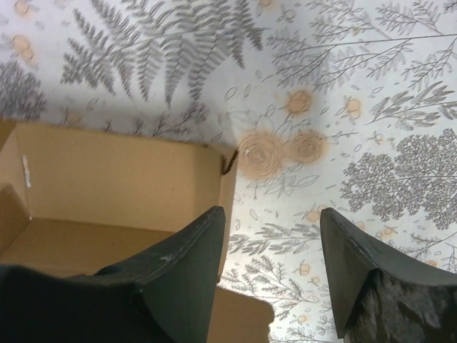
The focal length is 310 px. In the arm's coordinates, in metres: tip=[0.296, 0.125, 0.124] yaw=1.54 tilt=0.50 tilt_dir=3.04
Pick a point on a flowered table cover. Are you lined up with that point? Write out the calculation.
Flowered table cover: at (376, 98)
Going straight down, the gripper lands at: (268, 144)
Offset right in the image ≈ 0.090 m
Offset up in the image ≈ 0.037 m
Image right, in the arm's axes = (cos(yaw), sin(yaw)) = (cos(1.54), sin(1.54)) = (0.031, 1.000)
Image up, in the arm's axes = (-sin(yaw), cos(yaw)) = (-1.000, 0.031)
Move = offset right × image right + offset up × image up = 0.090 × (0.031, 1.000) + 0.037 × (-1.000, 0.031) = (-0.034, 0.091) m
Target = tip + move = (0.296, 0.125) + (-0.034, 0.091) = (0.262, 0.216) m
Length of the move = √((-0.034)² + 0.091²) = 0.097 m
Lined up (within 0.02 m)? 0.097 ≥ 0.02, so no
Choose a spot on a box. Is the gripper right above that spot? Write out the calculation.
Box: at (82, 194)
Going straight down, the gripper lands at: (268, 144)
Offset right in the image ≈ -0.167 m
Offset up in the image ≈ -0.042 m
Image right, in the arm's axes = (cos(yaw), sin(yaw)) = (cos(1.54), sin(1.54)) = (0.031, 1.000)
Image up, in the arm's axes = (-sin(yaw), cos(yaw)) = (-1.000, 0.031)
Move = offset right × image right + offset up × image up = -0.167 × (0.031, 1.000) + (-0.042) × (-1.000, 0.031) = (0.037, -0.168) m
Target = tip + move = (0.296, 0.125) + (0.037, -0.168) = (0.333, -0.043) m
Length of the move = √(0.037² + (-0.168)²) = 0.172 m
Lined up (within 0.02 m)? 0.172 ≥ 0.02, so no
